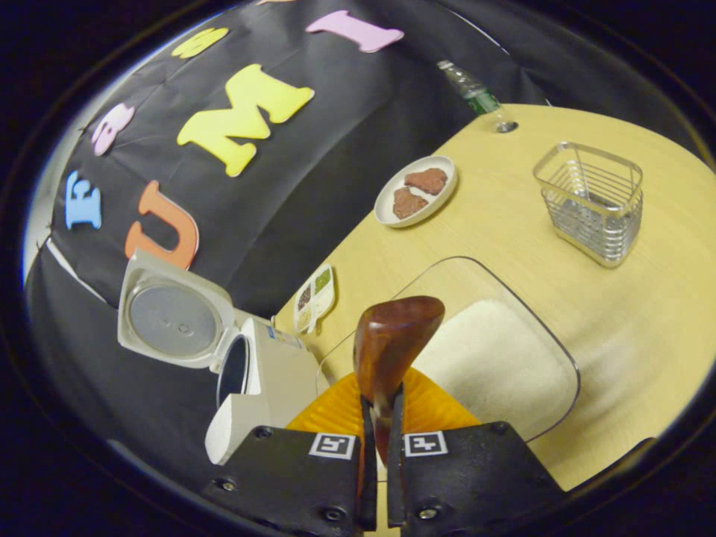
depth margin the surface at [228, 206] over the surface at [438, 266]: 28.8 cm
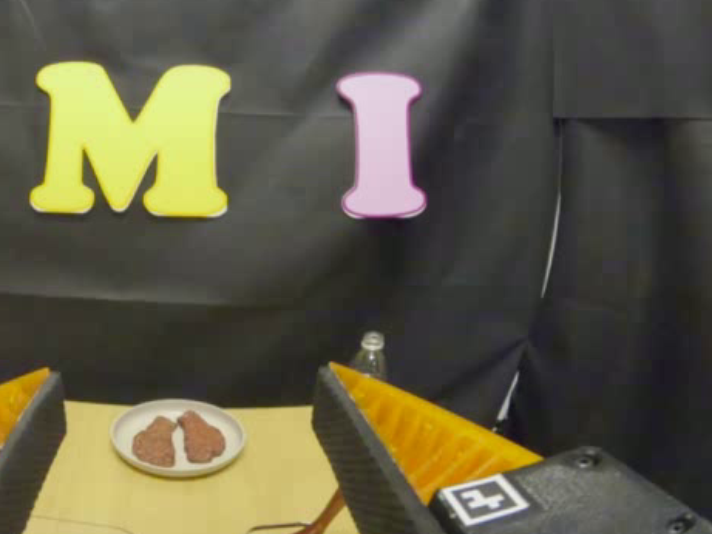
depth margin the surface at [507, 247] over the surface at [158, 309]: 25.4 cm
